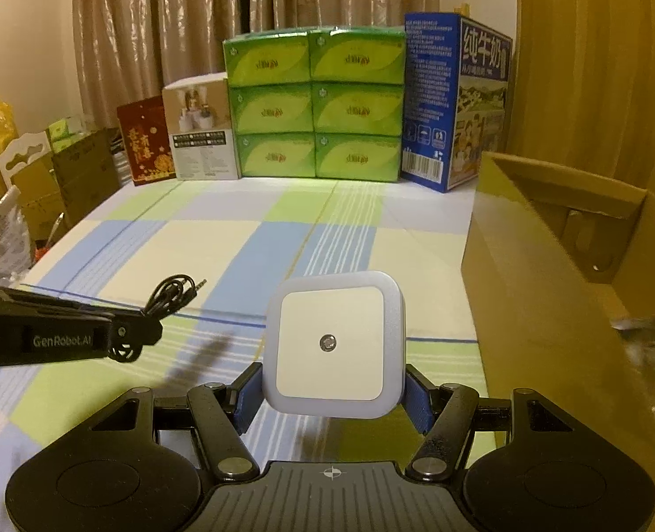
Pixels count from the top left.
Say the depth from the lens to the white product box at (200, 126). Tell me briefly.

19.3 inches.

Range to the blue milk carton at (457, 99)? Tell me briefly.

Close to 15.6 inches.

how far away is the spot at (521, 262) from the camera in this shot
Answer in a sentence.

The spot at (521, 262) sits about 6.6 inches away.

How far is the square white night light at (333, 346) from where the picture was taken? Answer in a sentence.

I'd estimate 4.9 inches.

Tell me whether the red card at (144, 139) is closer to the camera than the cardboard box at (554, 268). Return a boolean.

False

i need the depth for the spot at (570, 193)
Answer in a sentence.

Its depth is about 9.6 inches.

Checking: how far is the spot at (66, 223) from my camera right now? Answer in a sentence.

It's 34.8 inches away.

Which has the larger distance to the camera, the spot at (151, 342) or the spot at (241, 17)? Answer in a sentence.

The spot at (241, 17) is farther.

